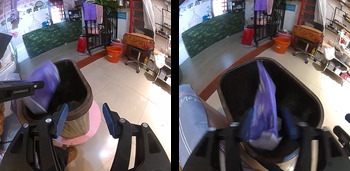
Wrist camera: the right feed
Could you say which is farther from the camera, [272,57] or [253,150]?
[272,57]

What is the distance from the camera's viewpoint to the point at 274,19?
1343 millimetres

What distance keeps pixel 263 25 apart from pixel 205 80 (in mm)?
1193

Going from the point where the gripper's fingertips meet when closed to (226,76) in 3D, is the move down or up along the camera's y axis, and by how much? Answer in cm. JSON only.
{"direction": "up", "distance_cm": 6.9}

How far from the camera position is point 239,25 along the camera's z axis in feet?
5.967

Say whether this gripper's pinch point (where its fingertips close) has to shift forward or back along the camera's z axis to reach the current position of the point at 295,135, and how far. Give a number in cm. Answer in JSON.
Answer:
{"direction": "back", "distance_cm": 6.9}

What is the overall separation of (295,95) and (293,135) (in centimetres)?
18.5

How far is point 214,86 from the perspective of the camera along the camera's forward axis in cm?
84.1

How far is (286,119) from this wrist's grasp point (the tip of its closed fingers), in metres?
0.048

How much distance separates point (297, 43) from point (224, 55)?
4.784 ft

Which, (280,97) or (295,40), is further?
(295,40)

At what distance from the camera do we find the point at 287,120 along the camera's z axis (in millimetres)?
81

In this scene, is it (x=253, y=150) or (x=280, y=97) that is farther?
(x=280, y=97)

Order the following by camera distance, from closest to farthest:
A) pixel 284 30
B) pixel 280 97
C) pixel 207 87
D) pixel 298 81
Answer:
pixel 298 81
pixel 280 97
pixel 207 87
pixel 284 30

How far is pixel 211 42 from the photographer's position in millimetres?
1474

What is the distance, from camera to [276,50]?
4.481ft

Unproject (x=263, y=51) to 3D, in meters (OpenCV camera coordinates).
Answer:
(-0.035, -0.623, 1.398)

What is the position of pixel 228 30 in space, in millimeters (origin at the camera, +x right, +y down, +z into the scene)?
(-993, -1497, 1668)

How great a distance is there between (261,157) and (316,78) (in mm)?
1251

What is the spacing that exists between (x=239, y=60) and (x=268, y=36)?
80.4cm

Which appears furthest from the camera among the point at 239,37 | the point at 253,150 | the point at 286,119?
the point at 239,37

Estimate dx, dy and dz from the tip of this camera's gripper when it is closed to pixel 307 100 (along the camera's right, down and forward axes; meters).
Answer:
(0.108, 0.001, 0.065)

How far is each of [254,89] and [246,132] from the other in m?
0.291

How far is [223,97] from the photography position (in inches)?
6.87

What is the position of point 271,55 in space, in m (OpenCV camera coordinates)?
(0.123, -0.524, 1.337)

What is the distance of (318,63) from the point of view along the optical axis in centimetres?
128.9

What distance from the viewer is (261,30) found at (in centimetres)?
120.8
